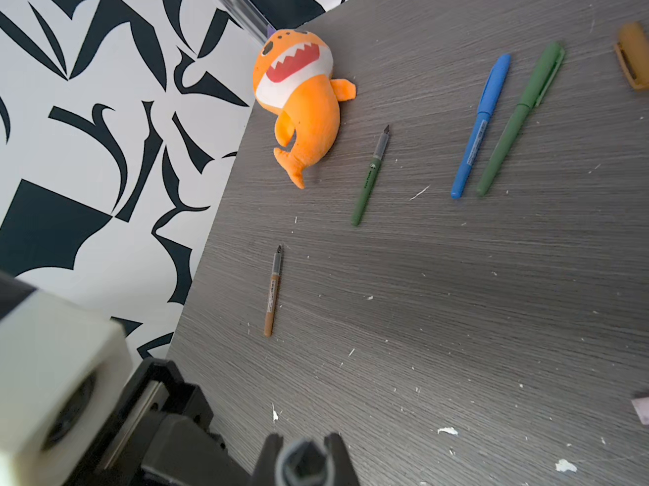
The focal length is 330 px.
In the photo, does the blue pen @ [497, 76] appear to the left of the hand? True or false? false
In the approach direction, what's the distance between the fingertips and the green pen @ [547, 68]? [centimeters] 26.9 cm from the fingertips.
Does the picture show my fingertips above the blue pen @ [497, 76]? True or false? False.
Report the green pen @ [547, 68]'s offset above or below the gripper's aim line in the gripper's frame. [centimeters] It's 9.8 cm up in the gripper's frame.
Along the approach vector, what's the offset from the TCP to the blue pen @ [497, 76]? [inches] Around 11.8 in forward.
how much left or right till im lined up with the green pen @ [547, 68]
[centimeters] Estimate: 21.9 cm to the right.
